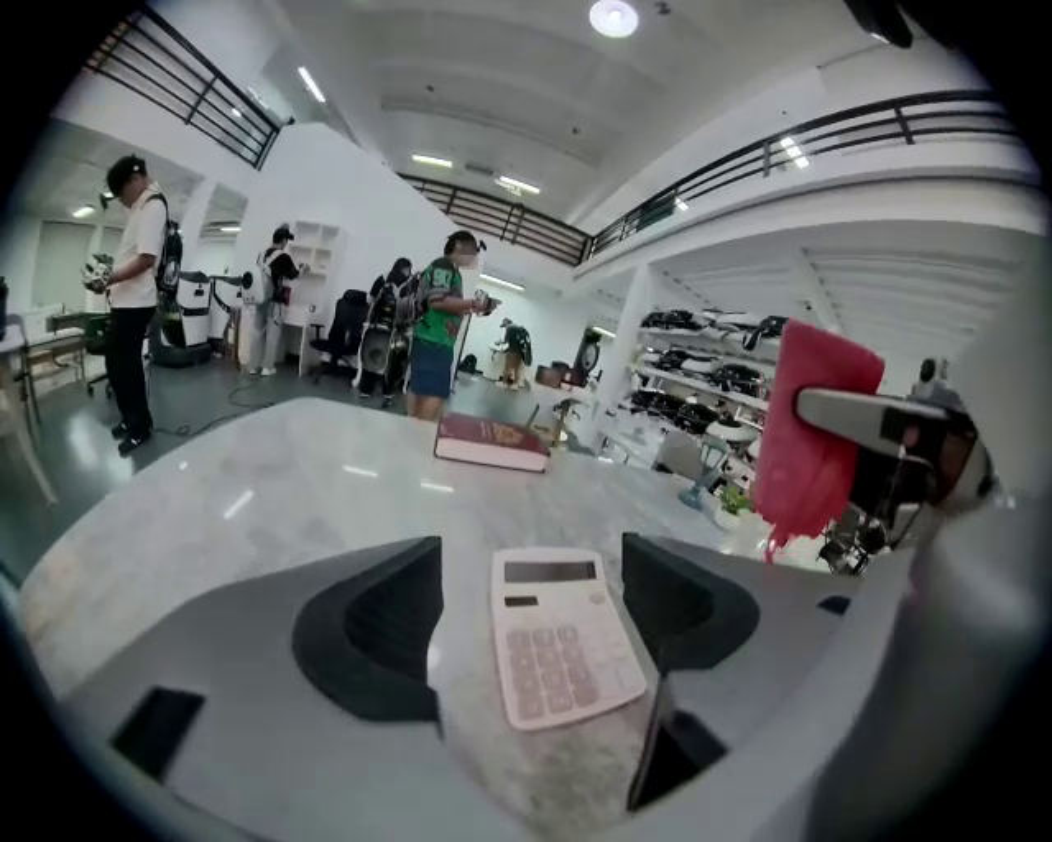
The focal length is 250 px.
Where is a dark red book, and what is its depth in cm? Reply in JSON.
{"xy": [489, 439], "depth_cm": 45.6}
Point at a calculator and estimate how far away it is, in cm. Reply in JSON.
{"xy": [559, 635], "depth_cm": 16.4}
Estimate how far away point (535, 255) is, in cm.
432.9
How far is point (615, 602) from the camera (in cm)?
22.5
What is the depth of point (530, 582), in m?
0.20
